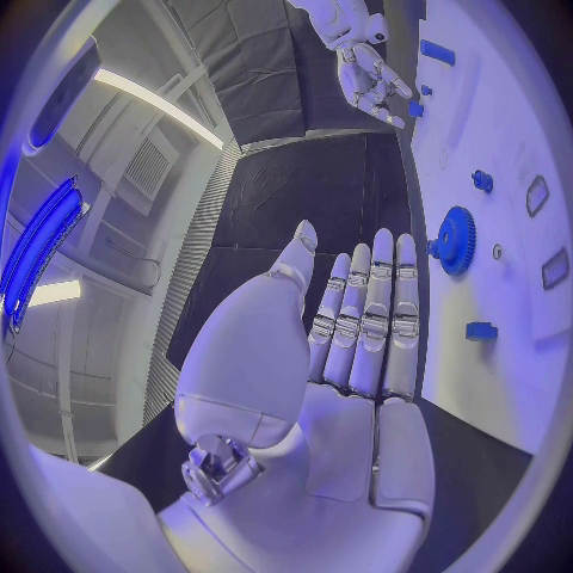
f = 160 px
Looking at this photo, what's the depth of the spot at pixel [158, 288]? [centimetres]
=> The spot at pixel [158, 288] sits about 127 centimetres away.
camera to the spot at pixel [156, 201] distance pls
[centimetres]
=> I'd estimate 148 centimetres.
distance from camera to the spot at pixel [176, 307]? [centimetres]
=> Roughly 112 centimetres from the viewpoint.
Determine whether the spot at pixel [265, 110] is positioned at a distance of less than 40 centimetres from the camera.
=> No
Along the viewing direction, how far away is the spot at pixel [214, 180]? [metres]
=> Its depth is about 1.40 metres.
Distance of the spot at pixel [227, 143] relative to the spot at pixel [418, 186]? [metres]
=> That's roughly 2.12 metres.
